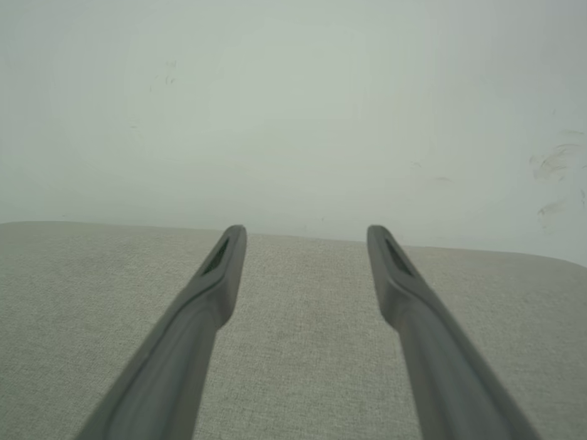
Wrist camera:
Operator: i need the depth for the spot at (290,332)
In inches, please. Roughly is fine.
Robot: approx. 12 inches
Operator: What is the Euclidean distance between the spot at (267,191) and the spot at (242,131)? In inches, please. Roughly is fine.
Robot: approx. 5 inches
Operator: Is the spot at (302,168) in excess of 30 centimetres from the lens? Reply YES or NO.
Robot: YES
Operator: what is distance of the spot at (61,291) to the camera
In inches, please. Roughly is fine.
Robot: approx. 14 inches
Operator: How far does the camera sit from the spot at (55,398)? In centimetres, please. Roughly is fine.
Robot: approx. 24 centimetres
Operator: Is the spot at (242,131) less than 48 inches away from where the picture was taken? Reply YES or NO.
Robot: YES
